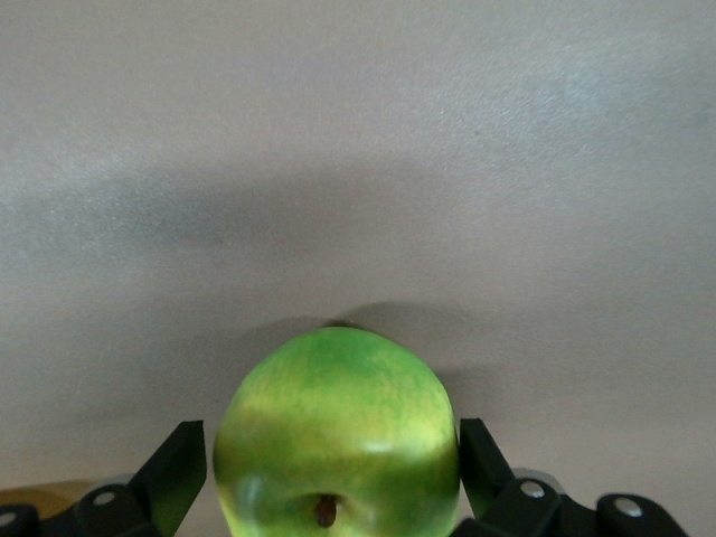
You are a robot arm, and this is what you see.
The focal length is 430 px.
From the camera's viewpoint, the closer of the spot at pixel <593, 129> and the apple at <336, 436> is the apple at <336, 436>.
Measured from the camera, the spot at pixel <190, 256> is 17.5 cm away.
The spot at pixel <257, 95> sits 15.9 cm from the camera.
